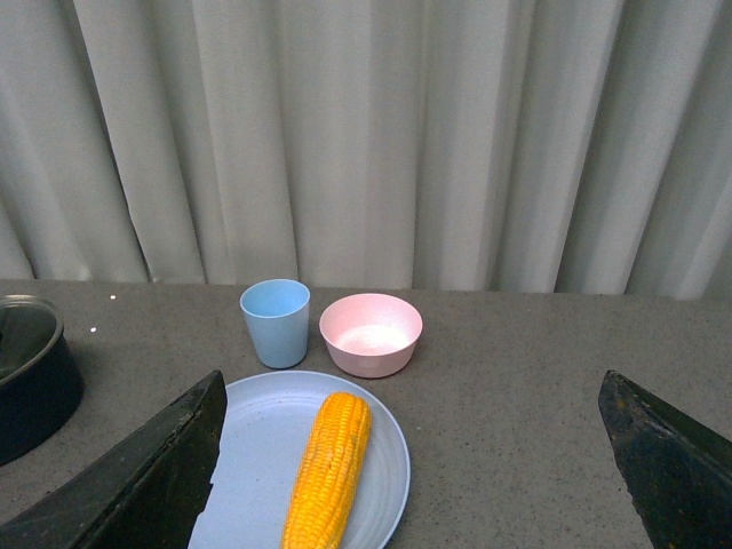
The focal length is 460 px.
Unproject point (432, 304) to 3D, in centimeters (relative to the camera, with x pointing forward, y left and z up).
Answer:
(65.5, -9.5, -3.6)

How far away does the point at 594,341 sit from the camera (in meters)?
0.582

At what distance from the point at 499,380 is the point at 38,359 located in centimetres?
46.9

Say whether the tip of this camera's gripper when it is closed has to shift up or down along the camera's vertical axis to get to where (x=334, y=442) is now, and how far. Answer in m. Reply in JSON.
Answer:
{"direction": "down", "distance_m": 0.113}

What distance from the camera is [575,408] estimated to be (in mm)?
480

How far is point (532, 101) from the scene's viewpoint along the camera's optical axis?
58.1 centimetres

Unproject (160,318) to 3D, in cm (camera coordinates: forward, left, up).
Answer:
(62.3, 28.3, -5.3)

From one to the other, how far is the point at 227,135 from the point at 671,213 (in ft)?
2.008

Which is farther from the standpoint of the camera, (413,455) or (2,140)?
(2,140)

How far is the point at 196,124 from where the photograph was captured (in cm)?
58.6

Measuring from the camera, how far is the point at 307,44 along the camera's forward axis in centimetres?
52.9

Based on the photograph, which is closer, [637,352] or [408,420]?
[408,420]

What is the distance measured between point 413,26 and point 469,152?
16.3 cm

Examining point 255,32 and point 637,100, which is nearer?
point 255,32

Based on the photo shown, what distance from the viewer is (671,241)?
2.143 feet

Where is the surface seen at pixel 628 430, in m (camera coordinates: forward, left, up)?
(0.089, -0.052, -0.030)

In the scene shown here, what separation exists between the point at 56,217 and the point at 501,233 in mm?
655

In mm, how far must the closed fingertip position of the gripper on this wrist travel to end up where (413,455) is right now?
362

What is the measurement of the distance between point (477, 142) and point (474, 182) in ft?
0.176

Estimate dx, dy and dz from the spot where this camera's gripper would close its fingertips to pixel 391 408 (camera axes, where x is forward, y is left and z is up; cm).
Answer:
(38.2, -1.9, -11.4)

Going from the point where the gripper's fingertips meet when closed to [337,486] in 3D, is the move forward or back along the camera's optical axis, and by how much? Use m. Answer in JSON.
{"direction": "forward", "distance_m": 0.252}

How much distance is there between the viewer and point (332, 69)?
0.533 meters

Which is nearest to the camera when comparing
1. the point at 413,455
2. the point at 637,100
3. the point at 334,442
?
the point at 334,442

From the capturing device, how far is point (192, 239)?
0.671m

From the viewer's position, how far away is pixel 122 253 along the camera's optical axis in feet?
2.236

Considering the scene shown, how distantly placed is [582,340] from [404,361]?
244 millimetres

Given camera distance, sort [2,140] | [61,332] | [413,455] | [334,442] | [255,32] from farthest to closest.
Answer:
[2,140], [255,32], [61,332], [413,455], [334,442]
